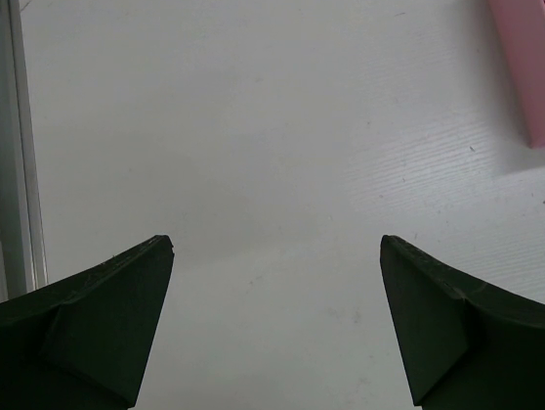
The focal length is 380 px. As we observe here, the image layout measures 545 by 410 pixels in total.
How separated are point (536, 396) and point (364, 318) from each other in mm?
274

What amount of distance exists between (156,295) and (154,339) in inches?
9.41

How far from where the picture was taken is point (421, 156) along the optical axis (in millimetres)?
334

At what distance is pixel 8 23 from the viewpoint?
487mm

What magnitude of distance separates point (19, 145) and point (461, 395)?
530mm

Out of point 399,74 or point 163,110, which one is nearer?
point 399,74

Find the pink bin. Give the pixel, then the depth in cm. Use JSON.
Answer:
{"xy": [544, 69], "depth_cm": 27.9}

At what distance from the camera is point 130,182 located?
14.97 inches

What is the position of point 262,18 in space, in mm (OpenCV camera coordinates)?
(-10, -189, 385)

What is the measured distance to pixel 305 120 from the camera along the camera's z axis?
359mm

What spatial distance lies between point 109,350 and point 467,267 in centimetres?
29.5

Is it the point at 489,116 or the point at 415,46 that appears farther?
the point at 415,46

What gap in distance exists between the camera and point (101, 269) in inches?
4.29

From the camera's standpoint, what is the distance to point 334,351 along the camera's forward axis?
321mm

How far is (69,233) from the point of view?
38.3 cm

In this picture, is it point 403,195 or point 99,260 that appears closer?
point 403,195

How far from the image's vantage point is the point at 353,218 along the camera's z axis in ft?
1.102

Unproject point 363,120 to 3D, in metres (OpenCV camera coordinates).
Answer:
(0.085, -0.077, 0.349)
